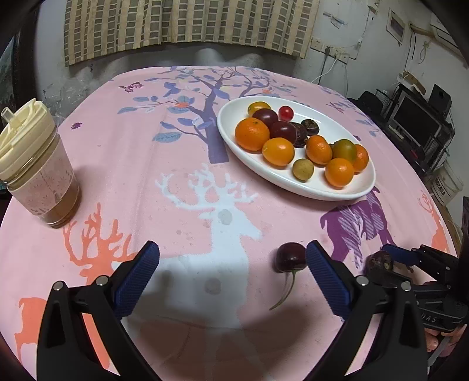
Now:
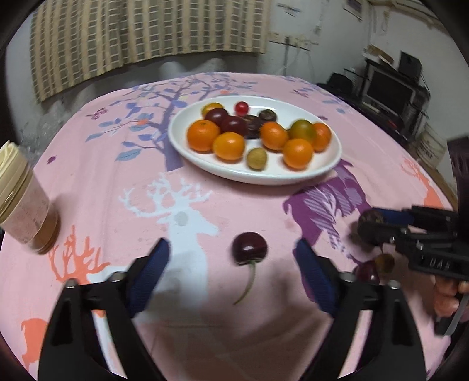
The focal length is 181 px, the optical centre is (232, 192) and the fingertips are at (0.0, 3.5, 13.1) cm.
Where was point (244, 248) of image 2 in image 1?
[291, 258]
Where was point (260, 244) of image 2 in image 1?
[303, 256]
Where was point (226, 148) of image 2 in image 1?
[276, 153]
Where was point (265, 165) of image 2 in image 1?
[309, 178]
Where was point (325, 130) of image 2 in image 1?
[364, 154]
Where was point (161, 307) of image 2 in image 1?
[198, 307]
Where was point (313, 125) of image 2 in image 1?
[355, 147]
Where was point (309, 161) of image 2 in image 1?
[348, 182]
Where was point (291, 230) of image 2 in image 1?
[325, 245]
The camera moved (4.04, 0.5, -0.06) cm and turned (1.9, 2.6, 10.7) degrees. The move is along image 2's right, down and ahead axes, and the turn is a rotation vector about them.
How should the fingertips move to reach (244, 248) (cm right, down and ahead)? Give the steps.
Same point in image 1: (291, 258)
Lens distortion: too large to triangulate
Depth by eye ≈ 13.4 cm
Right of the camera ≈ 1.0 cm
Down from the camera ≈ 4.3 cm
From the fingertips = (right, down, depth) - fingertips = (1.0, 4.3, 13.4) - (0.0, 3.5, 13.1) = (1.0, 0.8, 0.3) cm
Would closing now pinch that exact spot? yes
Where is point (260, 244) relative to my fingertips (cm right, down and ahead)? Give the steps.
Same point in image 1: (303, 256)
Lens distortion: too large to triangulate
Depth by eye ≈ 13.6 cm
Right of the camera ≈ 2.2 cm
Down from the camera ≈ 4.1 cm
From the fingertips = (right, down, depth) - fingertips = (2.2, 4.1, 13.6) - (0.0, 3.5, 13.1) = (2.2, 0.6, 0.5) cm
Would closing now pinch that exact spot? maybe
